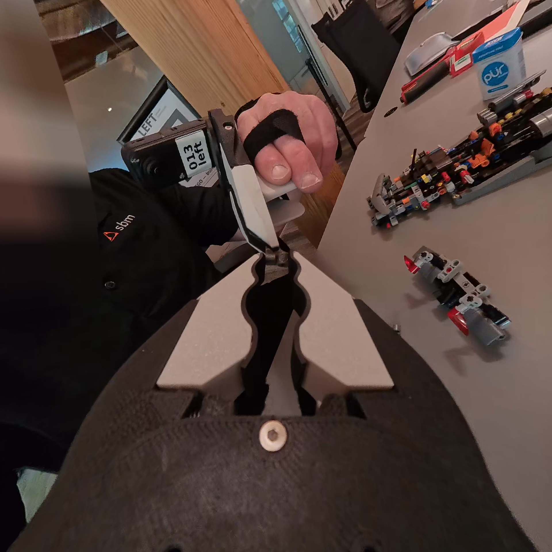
From the camera, how far is the long lego chassis at (463, 176) (cm)? Just the number.

27.7

Give me the depth of the white-and-blue box at (501, 68). Answer in cm. Just the number.

32.7

Guess how far the surface at (124, 220) is from the lens. Answer in cm. Just the number.

35.9

Please verify whether the lens is less than 10 cm from the surface at (236, 341).

Yes

